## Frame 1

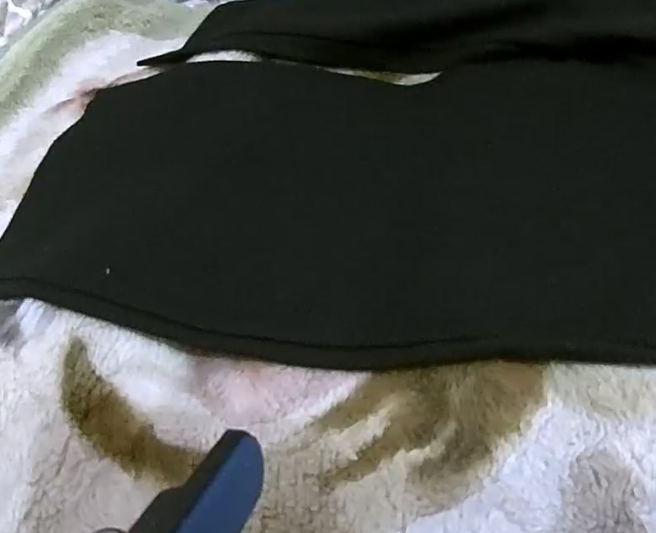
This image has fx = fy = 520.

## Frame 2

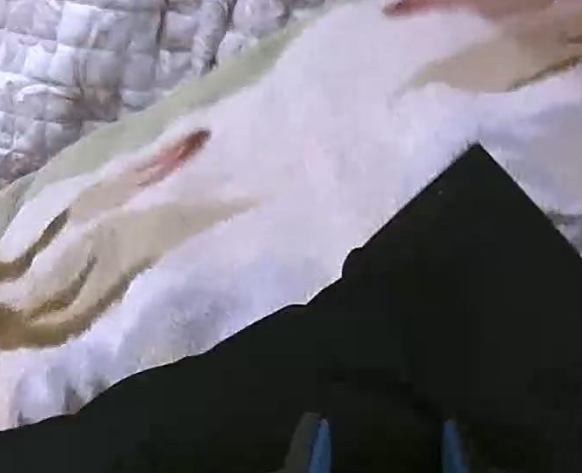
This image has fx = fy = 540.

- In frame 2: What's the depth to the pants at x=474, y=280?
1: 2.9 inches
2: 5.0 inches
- 2
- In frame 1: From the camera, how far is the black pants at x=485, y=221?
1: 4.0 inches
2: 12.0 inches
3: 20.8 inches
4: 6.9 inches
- 4
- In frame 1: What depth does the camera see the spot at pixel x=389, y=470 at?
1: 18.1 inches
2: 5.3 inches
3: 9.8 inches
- 2
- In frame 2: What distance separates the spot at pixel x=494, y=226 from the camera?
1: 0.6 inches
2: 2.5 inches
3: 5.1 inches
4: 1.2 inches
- 3
